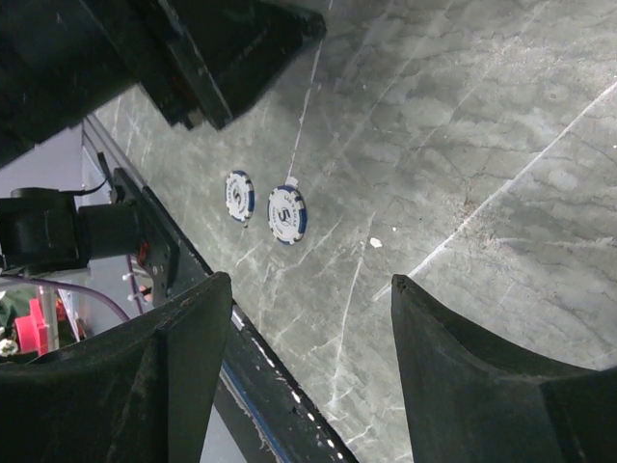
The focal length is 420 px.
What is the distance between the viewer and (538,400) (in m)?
0.04

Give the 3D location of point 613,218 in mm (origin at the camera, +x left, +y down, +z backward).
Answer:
(-104, -4, -137)

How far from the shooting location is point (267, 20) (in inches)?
8.07

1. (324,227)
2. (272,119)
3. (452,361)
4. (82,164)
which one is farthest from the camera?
(82,164)

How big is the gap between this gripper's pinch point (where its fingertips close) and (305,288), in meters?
0.13

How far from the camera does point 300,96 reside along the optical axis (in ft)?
0.85

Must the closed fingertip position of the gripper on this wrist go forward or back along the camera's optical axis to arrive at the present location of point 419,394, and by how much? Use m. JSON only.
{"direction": "back", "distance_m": 0.049}

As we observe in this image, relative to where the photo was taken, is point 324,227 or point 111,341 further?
point 324,227

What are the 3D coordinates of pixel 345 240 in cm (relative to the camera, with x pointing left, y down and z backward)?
(-2.2, 0.5, -24.3)

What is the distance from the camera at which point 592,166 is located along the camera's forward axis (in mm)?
140

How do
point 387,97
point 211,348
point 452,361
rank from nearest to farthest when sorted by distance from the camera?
point 452,361 → point 211,348 → point 387,97

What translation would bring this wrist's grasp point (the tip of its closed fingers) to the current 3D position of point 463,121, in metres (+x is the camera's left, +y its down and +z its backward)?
(-0.066, -0.065, -0.027)

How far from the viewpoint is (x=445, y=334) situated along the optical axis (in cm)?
8.8

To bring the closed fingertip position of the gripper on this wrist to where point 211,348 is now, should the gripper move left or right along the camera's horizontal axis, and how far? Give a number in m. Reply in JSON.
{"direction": "left", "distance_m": 0.028}

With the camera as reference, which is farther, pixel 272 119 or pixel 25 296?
pixel 25 296

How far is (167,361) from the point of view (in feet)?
0.29

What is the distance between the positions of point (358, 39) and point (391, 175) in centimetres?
7.4

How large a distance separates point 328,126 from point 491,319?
0.448ft

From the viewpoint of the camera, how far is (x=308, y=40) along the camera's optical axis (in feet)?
0.74

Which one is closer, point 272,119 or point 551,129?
point 551,129

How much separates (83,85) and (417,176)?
15.4 centimetres

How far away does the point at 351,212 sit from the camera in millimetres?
236

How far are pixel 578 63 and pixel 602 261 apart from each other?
0.228 feet

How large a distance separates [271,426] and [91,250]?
27.7cm

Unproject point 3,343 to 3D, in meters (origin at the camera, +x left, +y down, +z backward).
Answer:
(0.931, 0.343, -1.306)

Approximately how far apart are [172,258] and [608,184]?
1.286 ft

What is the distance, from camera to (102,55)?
0.18 meters
